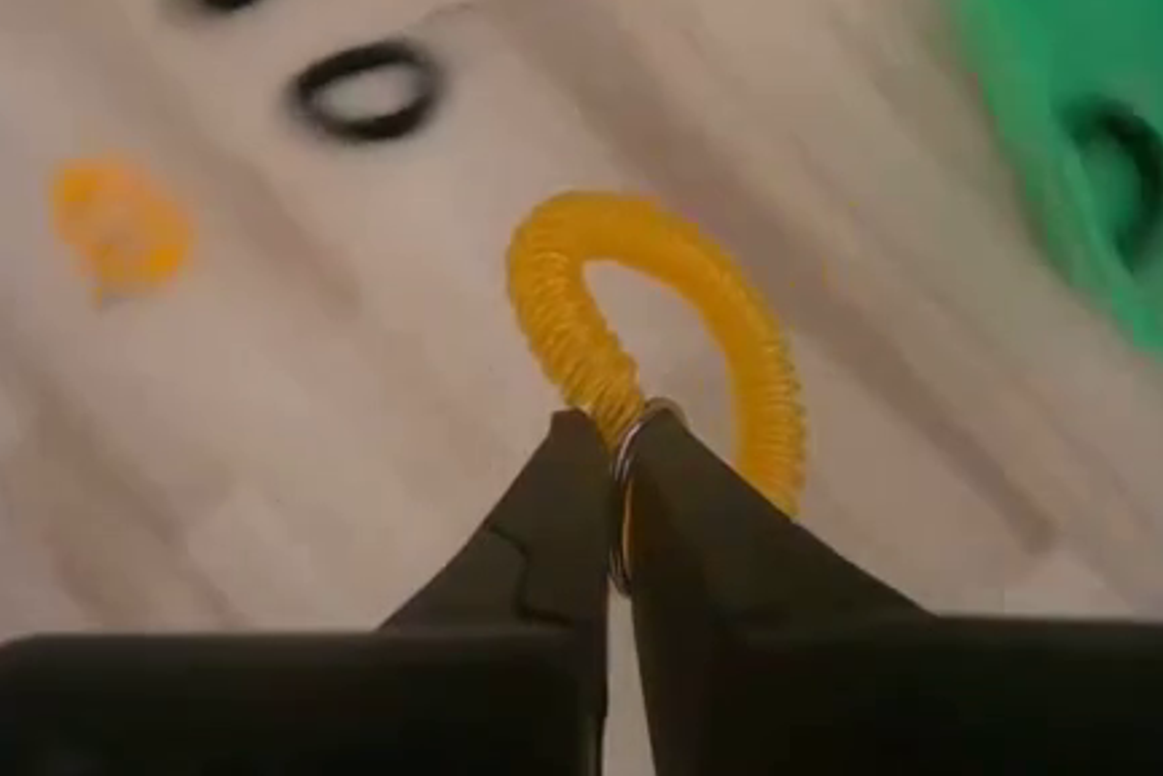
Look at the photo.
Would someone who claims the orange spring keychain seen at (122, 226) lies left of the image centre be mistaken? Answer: no
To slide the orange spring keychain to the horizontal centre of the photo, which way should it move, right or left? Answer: right
